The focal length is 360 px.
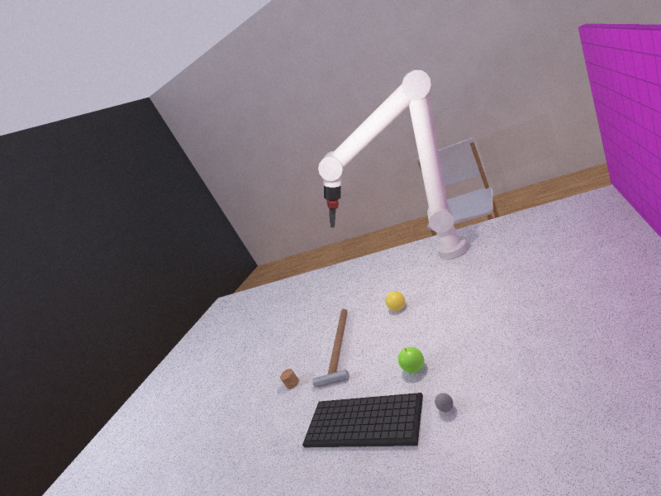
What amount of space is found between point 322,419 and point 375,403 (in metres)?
0.15

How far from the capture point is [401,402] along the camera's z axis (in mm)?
884

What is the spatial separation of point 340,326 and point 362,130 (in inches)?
26.54

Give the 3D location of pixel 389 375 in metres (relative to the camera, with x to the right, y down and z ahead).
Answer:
(0.162, 0.349, 0.998)

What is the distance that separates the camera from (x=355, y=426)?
884mm

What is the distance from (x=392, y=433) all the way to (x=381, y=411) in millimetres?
72

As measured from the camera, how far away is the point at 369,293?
56.02 inches

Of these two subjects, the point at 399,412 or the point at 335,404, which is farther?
the point at 335,404

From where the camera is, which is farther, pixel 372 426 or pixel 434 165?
pixel 434 165

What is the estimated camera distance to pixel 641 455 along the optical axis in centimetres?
58.8

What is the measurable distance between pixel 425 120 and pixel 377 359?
0.76 metres

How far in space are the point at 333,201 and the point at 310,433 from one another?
2.525 ft

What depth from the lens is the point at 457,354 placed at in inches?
37.39

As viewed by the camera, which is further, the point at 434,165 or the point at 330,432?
the point at 434,165

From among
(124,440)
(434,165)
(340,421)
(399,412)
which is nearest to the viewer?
(399,412)

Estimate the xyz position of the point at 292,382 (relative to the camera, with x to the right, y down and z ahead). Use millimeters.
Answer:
(-117, 419, 1139)

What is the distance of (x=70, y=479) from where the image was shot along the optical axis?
4.250ft

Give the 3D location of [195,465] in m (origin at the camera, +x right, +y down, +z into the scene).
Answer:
(-0.390, 0.629, 1.053)

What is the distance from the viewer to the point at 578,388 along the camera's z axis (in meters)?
0.73

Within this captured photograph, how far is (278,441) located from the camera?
98.4 cm

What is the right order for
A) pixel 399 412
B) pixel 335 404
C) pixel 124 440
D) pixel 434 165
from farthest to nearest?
pixel 124 440 → pixel 434 165 → pixel 335 404 → pixel 399 412

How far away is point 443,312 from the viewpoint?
43.95 inches

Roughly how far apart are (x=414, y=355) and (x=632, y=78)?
2.677 feet
